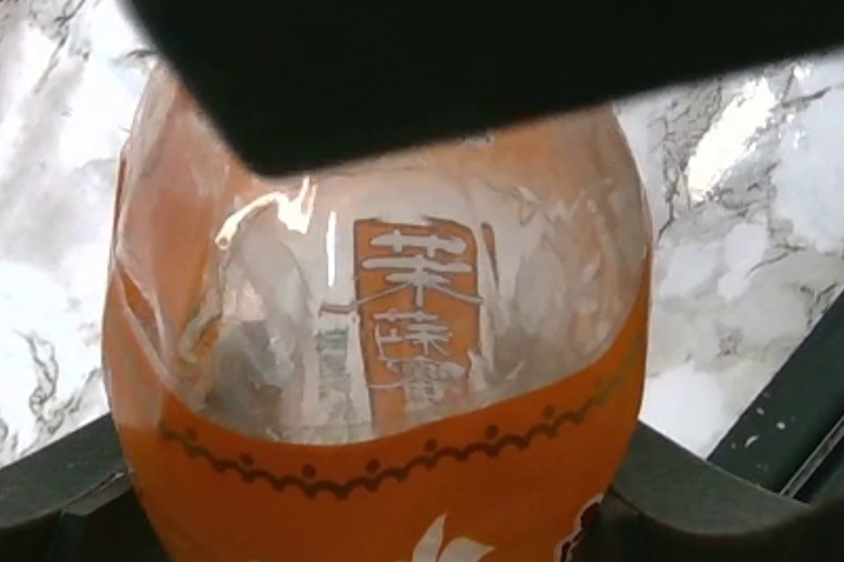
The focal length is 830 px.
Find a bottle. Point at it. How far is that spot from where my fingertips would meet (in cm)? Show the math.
Where the fingertips would meet: at (380, 343), depth: about 14.9 cm
Bottle: at (375, 365), depth: about 6.4 cm
Ahead = object depth - fingertip depth = 6.4 - 14.9 = -8.5 cm
Right of the fingertips: about 0.3 cm
Down from the fingertips: about -0.9 cm
Total distance = sqrt(ahead^2 + right^2 + down^2) = sqrt((-8.5)^2 + 0.3^2 + (-0.9)^2) = 8.6 cm
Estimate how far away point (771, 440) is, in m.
0.29
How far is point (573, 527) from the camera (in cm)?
7.4
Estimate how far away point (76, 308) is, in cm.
29.2
